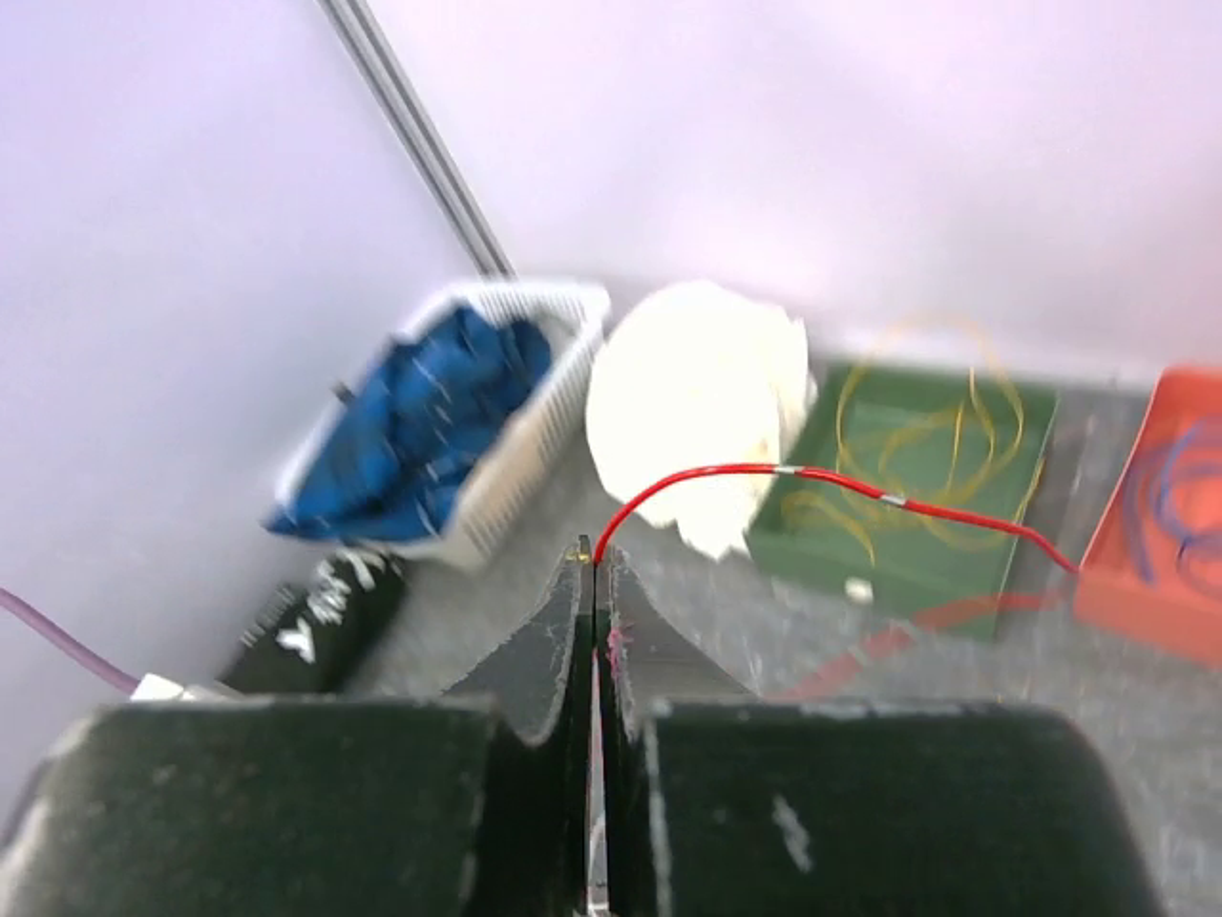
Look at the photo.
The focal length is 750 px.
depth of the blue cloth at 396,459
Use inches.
24.4 in.
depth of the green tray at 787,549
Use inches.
22.3 in.
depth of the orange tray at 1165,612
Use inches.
17.9 in.
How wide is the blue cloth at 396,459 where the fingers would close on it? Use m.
0.118 m.
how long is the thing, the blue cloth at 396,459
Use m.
0.252 m.
